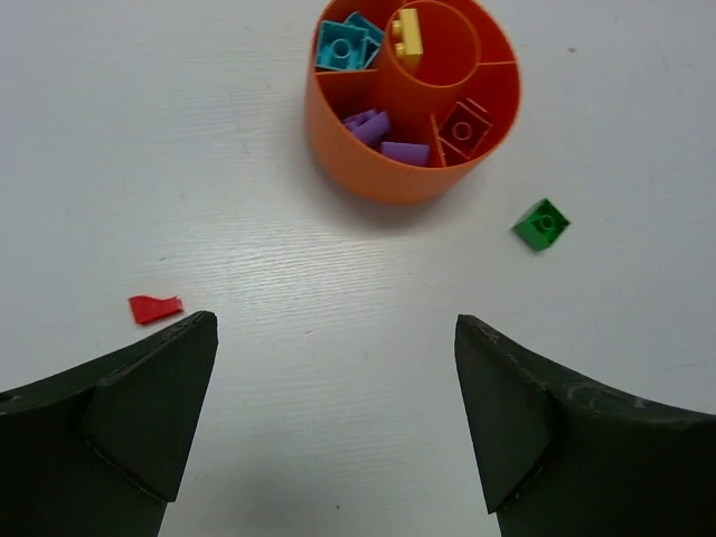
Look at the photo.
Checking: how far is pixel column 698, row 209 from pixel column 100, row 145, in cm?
About 56 centimeters.
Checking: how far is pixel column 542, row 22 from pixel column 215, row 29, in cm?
About 32 centimeters.
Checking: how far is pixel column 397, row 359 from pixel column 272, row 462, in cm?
About 12 centimeters.
